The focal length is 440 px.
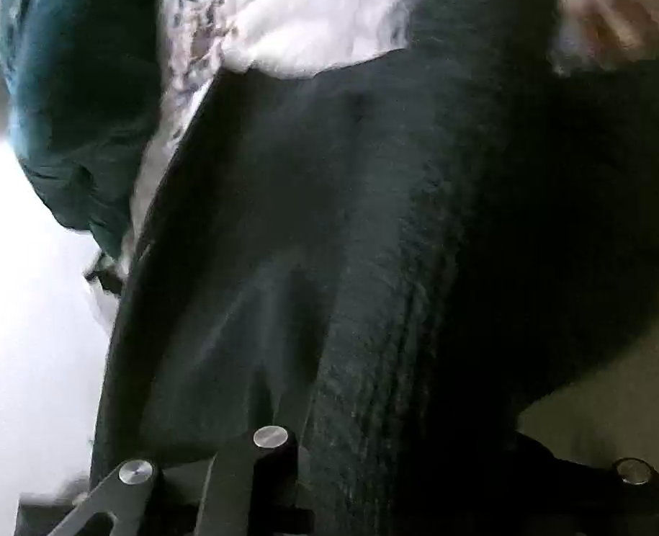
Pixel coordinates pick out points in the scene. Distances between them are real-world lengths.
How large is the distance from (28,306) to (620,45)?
238.1 centimetres

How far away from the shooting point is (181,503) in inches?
2.72

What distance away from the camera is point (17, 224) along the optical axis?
5.901 ft

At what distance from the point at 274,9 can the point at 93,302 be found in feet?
7.022

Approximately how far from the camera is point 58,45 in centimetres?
46.1

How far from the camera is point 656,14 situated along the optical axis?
9.8cm

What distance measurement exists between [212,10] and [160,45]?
20.9 centimetres

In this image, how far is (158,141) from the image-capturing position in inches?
23.86

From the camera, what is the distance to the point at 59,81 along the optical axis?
46.3cm

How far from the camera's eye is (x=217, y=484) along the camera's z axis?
0.071 m

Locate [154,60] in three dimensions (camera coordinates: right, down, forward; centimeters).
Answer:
(-26.2, -29.0, 55.8)

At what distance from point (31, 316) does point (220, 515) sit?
2.335m

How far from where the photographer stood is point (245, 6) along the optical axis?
324 mm

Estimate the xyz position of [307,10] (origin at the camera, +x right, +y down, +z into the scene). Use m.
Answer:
(-0.018, -0.167, 0.256)

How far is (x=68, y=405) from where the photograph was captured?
1.955 metres

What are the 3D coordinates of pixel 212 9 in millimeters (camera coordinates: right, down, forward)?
(-126, -256, 384)

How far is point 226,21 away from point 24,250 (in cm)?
204.9

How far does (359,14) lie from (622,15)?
0.148m
